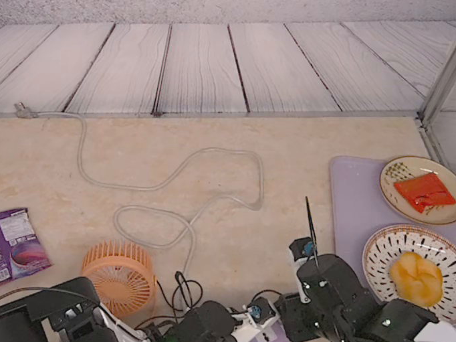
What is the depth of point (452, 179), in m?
1.069
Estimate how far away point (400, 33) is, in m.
1.099
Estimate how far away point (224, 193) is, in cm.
109.3
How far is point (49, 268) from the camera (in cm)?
96.8
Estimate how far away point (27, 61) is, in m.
1.155
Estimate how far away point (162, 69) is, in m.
1.167
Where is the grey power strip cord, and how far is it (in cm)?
(140, 221), 104.2 cm
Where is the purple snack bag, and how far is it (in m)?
(7, 246), 0.972 m
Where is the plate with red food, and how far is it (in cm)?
(423, 191), 105.8 cm
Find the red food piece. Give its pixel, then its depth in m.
(424, 191), 1.056 m
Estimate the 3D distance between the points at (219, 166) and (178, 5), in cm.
36.2
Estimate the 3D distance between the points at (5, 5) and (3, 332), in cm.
74.8
